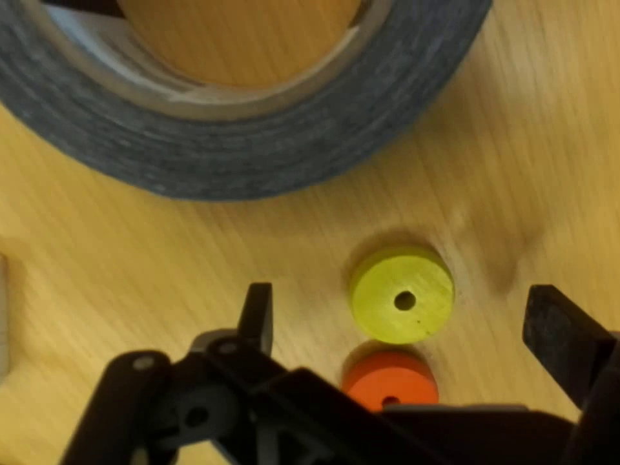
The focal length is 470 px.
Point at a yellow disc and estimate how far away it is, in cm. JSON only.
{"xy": [402, 292], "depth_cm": 16.9}
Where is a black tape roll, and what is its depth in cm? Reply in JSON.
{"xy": [210, 157], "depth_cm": 10.8}
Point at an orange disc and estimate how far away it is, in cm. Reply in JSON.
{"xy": [388, 380], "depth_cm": 17.8}
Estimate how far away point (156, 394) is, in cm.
9.9
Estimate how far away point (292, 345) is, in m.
0.185
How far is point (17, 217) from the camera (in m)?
0.164
